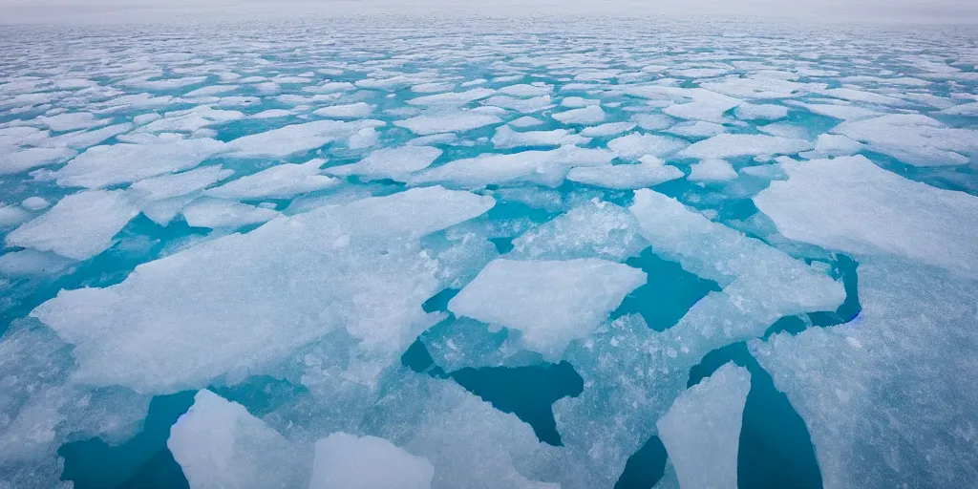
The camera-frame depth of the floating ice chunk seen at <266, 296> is 128 inches.
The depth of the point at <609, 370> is 110 inches.
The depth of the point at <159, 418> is 102 inches.
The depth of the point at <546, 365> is 113 inches.
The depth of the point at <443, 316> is 124 inches.
